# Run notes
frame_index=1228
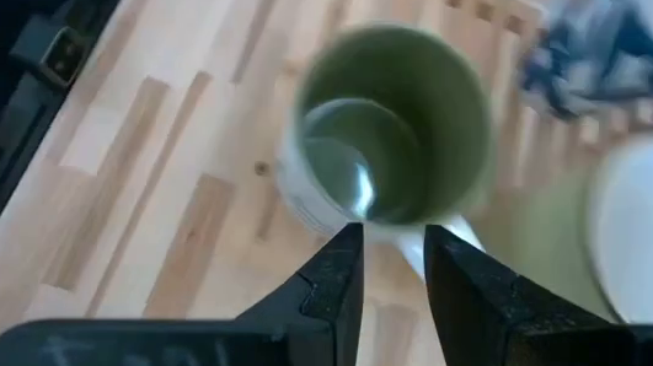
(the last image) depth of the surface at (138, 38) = 43.5 centimeters
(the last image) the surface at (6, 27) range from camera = 39.9 centimeters
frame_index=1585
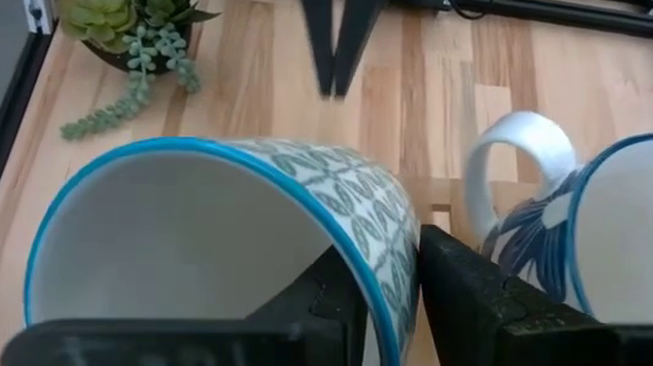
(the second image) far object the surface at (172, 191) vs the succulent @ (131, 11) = the succulent @ (131, 11)
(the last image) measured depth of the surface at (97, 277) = 11.1 centimeters
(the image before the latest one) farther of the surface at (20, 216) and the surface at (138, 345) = the surface at (20, 216)
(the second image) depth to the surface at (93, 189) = 9.9 centimeters
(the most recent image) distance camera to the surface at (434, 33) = 45.8 centimeters
